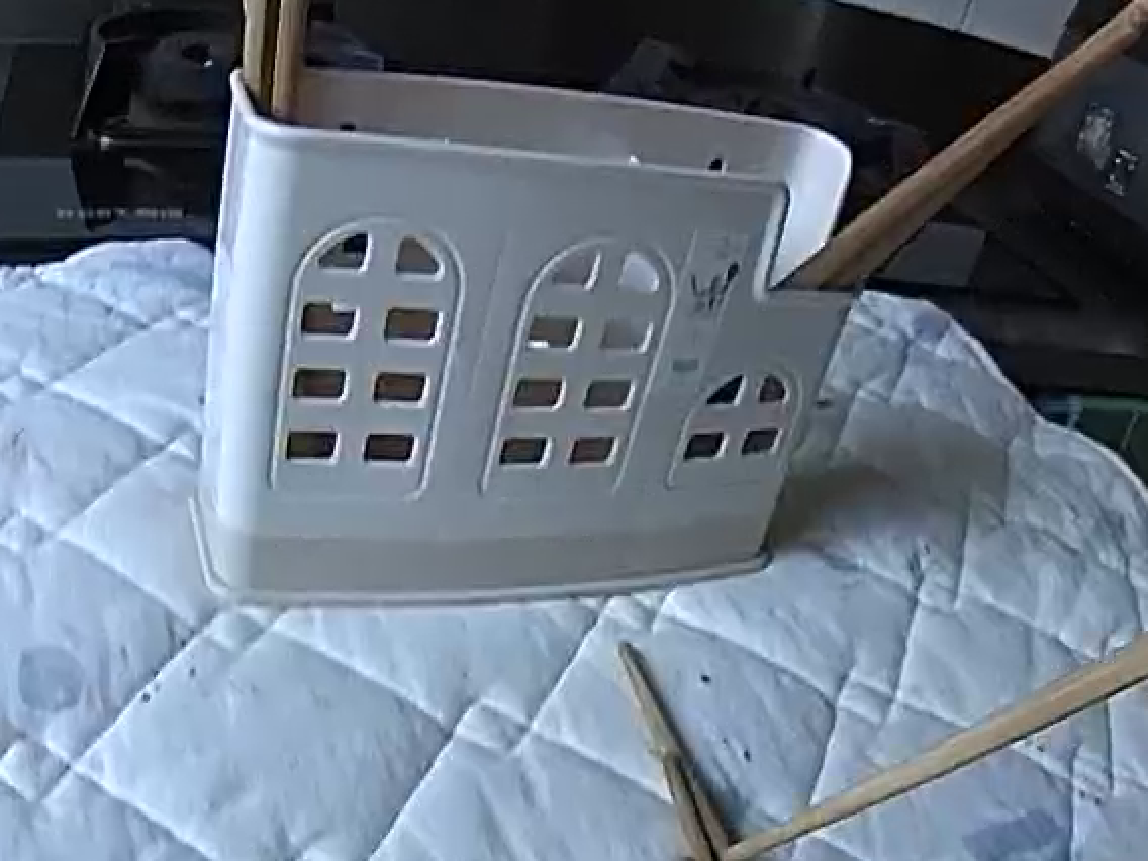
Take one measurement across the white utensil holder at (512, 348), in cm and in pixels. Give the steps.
Physical size ~ 15.5 cm
Edges: (507, 596), (547, 91)
Apparent size = sqrt((547 - 507)**2 + (596 - 91)**2) = 507 px
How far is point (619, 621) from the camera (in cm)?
39.2
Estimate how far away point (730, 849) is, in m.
0.313
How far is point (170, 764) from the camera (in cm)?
29.2
